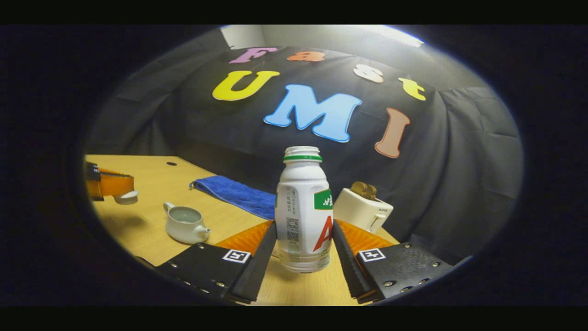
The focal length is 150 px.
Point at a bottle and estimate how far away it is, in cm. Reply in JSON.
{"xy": [305, 219], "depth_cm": 12.3}
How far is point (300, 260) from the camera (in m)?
0.13
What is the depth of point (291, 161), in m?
0.13
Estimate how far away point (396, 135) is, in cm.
54.3
